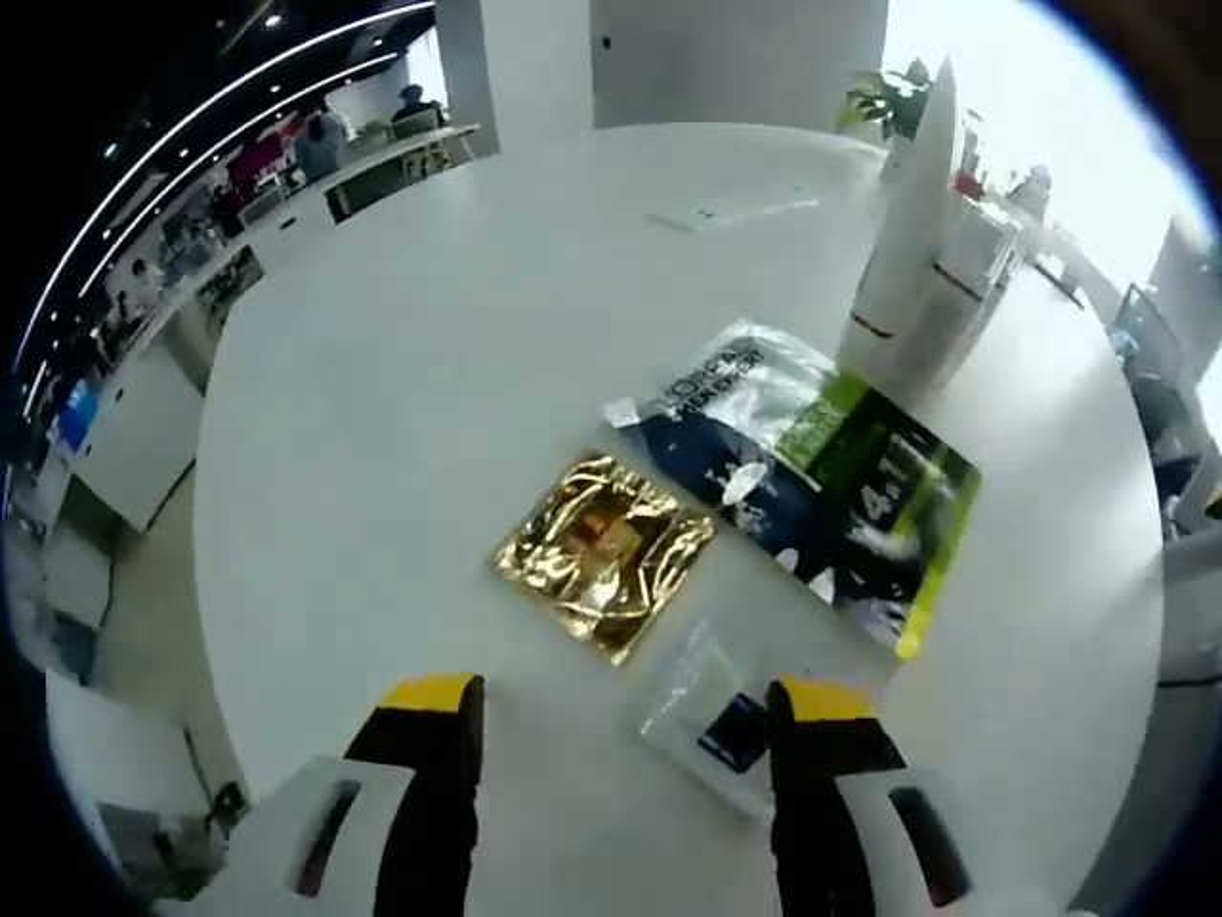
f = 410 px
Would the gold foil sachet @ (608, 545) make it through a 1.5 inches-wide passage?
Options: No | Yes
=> No
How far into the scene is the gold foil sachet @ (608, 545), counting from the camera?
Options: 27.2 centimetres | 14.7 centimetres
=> 14.7 centimetres
